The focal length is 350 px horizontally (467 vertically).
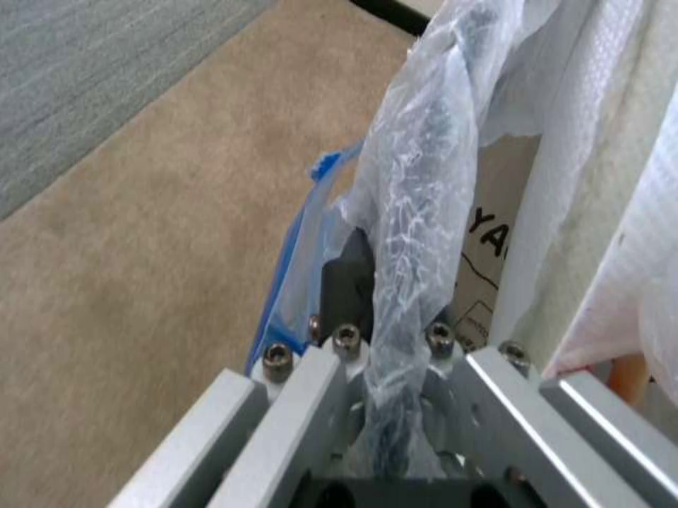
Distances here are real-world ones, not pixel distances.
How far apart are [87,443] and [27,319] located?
0.138m

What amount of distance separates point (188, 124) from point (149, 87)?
108 millimetres

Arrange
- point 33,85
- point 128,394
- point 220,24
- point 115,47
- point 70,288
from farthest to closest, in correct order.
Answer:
point 220,24, point 115,47, point 33,85, point 70,288, point 128,394

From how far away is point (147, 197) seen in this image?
50.3 centimetres

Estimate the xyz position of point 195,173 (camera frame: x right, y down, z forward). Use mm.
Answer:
(-226, -97, 543)

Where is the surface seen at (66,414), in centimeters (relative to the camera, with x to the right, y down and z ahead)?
(-27.9, 12.2, 34.9)

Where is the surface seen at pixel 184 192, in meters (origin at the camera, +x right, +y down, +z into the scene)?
(-0.233, -0.073, 0.522)

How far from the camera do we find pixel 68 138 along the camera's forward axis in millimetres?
527

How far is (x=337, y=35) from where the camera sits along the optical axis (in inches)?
33.87

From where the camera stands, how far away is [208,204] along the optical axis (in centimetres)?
52.0

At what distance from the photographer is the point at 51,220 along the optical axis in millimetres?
449

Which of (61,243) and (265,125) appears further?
(265,125)

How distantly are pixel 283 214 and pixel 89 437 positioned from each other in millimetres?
319

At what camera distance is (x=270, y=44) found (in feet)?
2.543

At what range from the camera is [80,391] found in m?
0.362

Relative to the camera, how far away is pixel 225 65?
69.9cm

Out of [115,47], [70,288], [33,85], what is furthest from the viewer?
[115,47]

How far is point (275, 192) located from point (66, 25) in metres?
0.517

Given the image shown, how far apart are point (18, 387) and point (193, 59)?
0.528 metres

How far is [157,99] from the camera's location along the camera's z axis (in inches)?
23.95

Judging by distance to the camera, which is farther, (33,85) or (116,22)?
(116,22)

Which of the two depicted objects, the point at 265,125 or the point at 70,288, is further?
the point at 265,125

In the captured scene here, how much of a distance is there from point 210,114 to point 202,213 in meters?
0.181
